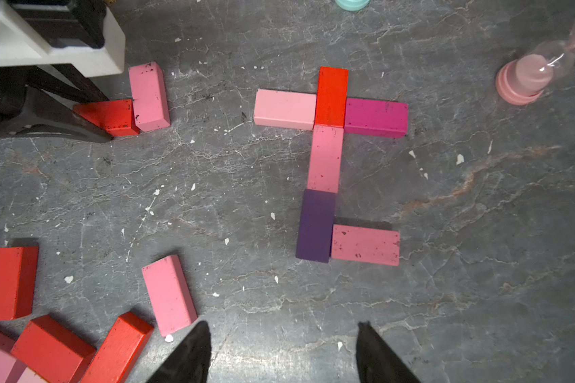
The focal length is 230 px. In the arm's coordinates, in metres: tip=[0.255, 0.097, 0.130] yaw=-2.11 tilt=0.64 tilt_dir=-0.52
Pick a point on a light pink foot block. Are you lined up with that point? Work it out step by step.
Light pink foot block: at (365, 244)
Spot straight below the gripper: (290, 285)
Error right in the picture: about 0.068 m
Error up in the picture: about 0.036 m
Picture right, in the arm's axes = (cos(yaw), sin(yaw)) = (cos(-2.11), sin(-2.11)) = (-0.513, -0.858)
Picture up, in the arm's axes = (-sin(yaw), cos(yaw)) = (0.858, -0.513)
Move = error right * picture right + error up * picture up = 0.068 * (-0.513, -0.858) + 0.036 * (0.858, -0.513) = (-0.004, -0.077) m
New position = tip + move = (0.255, 0.097) + (-0.004, -0.077) = (0.251, 0.020) m
Distance to move = sqrt((-0.004)^2 + (-0.077)^2) = 0.077 m
Lined up (within 0.02 m)? 0.077 >= 0.02, so no
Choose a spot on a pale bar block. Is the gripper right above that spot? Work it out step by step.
Pale bar block: at (285, 109)
Spot straight below the gripper: (290, 285)
Error right in the picture: about -0.005 m
Error up in the picture: about 0.158 m
Picture right, in the arm's axes = (cos(yaw), sin(yaw)) = (cos(-2.11), sin(-2.11)) = (-0.513, -0.858)
Picture up, in the arm's axes = (-sin(yaw), cos(yaw)) = (0.858, -0.513)
Move = error right * picture right + error up * picture up = -0.005 * (-0.513, -0.858) + 0.158 * (0.858, -0.513) = (0.138, -0.077) m
New position = tip + move = (0.255, 0.097) + (0.138, -0.077) = (0.393, 0.020) m
Distance to move = sqrt(0.138^2 + (-0.077)^2) = 0.158 m
Lined up (within 0.02 m)? 0.158 >= 0.02, so no
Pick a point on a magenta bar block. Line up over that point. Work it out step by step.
Magenta bar block: at (376, 117)
Spot straight below the gripper: (290, 285)
Error right in the picture: about 0.084 m
Error up in the picture: about 0.149 m
Picture right, in the arm's axes = (cos(yaw), sin(yaw)) = (cos(-2.11), sin(-2.11)) = (-0.513, -0.858)
Picture up, in the arm's axes = (-sin(yaw), cos(yaw)) = (0.858, -0.513)
Move = error right * picture right + error up * picture up = 0.084 * (-0.513, -0.858) + 0.149 * (0.858, -0.513) = (0.085, -0.149) m
New position = tip + move = (0.255, 0.097) + (0.085, -0.149) = (0.340, -0.052) m
Distance to move = sqrt(0.085^2 + (-0.149)^2) = 0.172 m
Lined up before the move (within 0.02 m)? 0.172 >= 0.02, so no
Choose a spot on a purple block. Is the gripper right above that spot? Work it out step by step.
Purple block: at (316, 226)
Spot straight below the gripper: (290, 285)
Error right in the picture: about 0.024 m
Error up in the picture: about 0.051 m
Picture right, in the arm's axes = (cos(yaw), sin(yaw)) = (cos(-2.11), sin(-2.11)) = (-0.513, -0.858)
Picture up, in the arm's axes = (-sin(yaw), cos(yaw)) = (0.858, -0.513)
Move = error right * picture right + error up * picture up = 0.024 * (-0.513, -0.858) + 0.051 * (0.858, -0.513) = (0.031, -0.047) m
New position = tip + move = (0.255, 0.097) + (0.031, -0.047) = (0.286, 0.050) m
Distance to move = sqrt(0.031^2 + (-0.047)^2) = 0.056 m
Lined up (within 0.02 m)? 0.056 >= 0.02, so no
